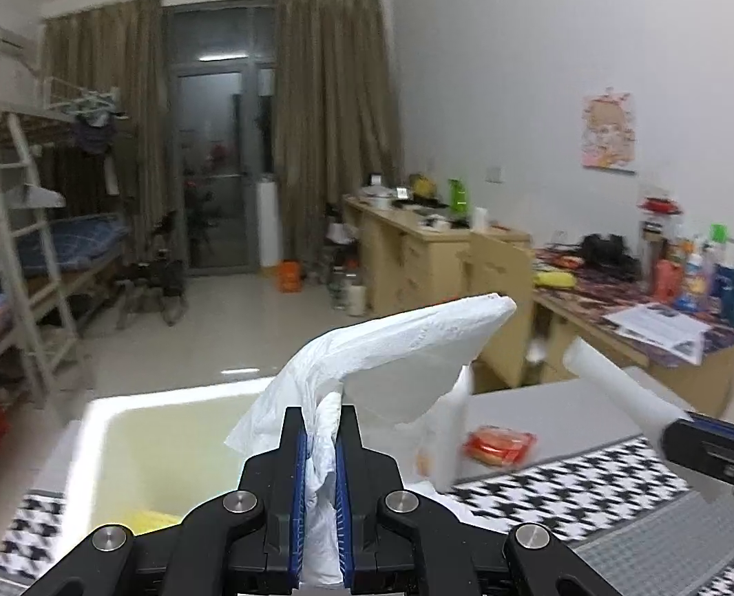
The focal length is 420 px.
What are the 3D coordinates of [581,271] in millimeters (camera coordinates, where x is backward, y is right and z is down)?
(-1288, 718, -91)

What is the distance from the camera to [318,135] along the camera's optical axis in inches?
138.56

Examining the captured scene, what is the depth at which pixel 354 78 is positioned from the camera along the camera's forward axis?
3452mm

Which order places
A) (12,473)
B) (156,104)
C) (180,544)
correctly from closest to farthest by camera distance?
1. (180,544)
2. (12,473)
3. (156,104)

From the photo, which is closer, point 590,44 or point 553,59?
point 590,44

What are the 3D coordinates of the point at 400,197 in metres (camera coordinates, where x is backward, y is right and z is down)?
(-2.919, 0.242, -0.699)

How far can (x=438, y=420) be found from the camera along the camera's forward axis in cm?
37.4

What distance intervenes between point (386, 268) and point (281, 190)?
1.486m

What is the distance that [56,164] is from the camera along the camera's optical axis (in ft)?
9.649

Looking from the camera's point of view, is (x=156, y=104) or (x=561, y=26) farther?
(x=156, y=104)

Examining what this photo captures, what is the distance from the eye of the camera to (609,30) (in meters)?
1.195

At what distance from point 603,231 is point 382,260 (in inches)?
56.70

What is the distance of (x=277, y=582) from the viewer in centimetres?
6.3

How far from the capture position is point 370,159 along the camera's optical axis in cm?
370.2

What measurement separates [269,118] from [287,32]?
82.7cm

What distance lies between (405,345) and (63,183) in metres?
4.100

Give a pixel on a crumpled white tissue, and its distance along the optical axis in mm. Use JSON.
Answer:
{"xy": [383, 358], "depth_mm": 124}

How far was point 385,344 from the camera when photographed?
0.125 m
